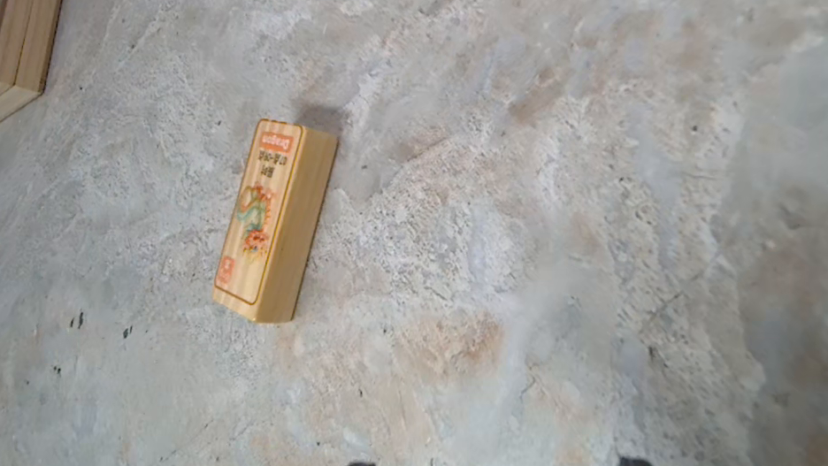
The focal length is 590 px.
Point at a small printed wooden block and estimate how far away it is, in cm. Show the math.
Position in the image: (287, 172)
Edges: (232, 211), (314, 233)
Size in the image = √((314 − 232)² + (233 − 211)²) = 85 px
Actual size ≈ 3.0 cm
Distance from the camera = focal length × actual size / size in the image = 590 × 3.0 / 85 = 20.8 cm
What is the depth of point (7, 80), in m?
0.366
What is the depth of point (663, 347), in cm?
12.7
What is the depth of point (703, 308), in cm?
12.4
